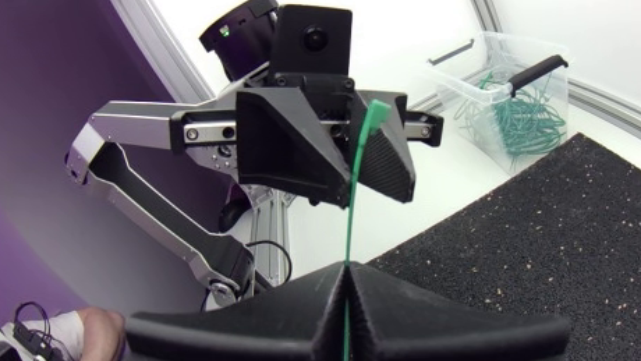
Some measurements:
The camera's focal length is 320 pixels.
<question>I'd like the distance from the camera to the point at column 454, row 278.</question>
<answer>375 mm</answer>
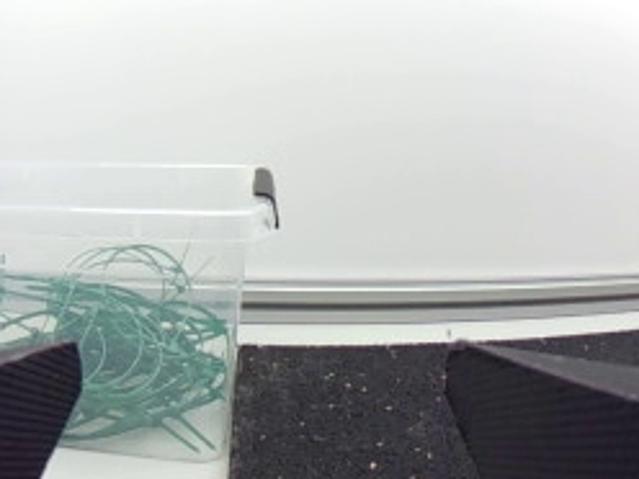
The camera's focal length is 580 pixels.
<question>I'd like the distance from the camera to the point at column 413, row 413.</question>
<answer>421 mm</answer>
